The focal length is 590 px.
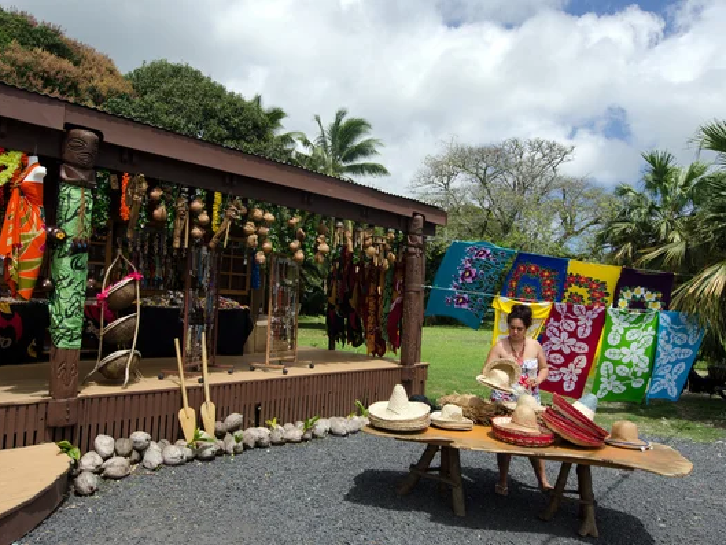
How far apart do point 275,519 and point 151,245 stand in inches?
176

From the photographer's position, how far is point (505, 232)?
2940 cm

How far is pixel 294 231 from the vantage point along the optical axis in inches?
279

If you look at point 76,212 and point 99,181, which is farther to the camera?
point 99,181

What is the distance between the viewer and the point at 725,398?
33.8 feet

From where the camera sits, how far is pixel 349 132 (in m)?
26.7

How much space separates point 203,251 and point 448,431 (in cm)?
386

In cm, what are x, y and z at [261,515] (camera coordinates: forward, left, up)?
(397, 69, -164)

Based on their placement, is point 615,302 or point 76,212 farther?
point 615,302

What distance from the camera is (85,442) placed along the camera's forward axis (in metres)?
4.69

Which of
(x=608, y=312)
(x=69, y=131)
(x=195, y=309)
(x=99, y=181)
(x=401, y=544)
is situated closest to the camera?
(x=401, y=544)

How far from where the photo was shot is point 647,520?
430 centimetres

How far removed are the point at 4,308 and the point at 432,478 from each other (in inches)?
204

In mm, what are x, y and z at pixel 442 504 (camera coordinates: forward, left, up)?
(4345, -587, -1711)

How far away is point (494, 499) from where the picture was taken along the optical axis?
4560 mm

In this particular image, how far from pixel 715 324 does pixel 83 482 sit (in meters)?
7.73

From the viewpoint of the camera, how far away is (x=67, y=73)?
63.6 feet

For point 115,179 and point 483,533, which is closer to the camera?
point 483,533

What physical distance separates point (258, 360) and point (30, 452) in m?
3.86

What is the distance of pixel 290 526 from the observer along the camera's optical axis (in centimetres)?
380

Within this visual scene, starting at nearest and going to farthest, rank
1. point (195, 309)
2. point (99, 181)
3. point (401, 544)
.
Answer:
point (401, 544), point (99, 181), point (195, 309)

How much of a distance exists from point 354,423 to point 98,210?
11.5 feet

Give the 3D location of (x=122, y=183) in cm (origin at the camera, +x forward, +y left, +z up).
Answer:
(544, 223, 83)
